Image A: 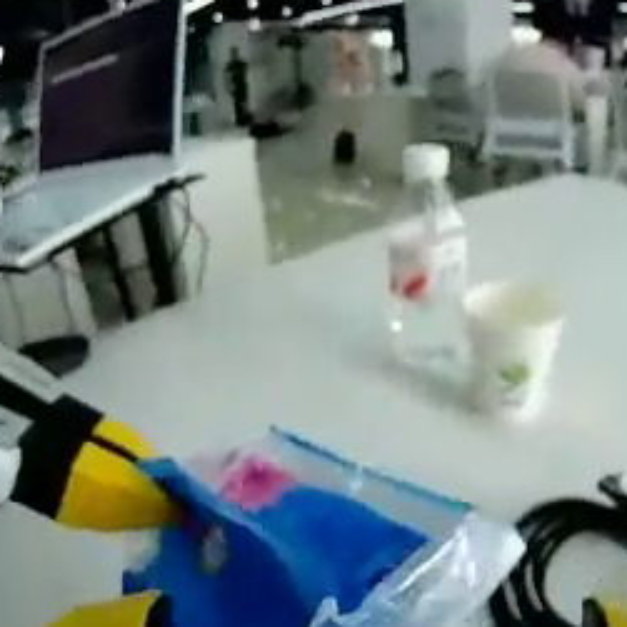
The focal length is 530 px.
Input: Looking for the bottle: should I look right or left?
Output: right
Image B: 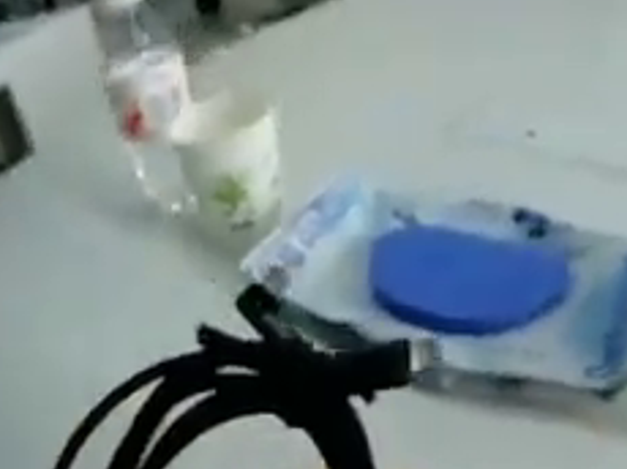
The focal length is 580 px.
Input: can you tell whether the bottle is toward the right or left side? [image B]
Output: left
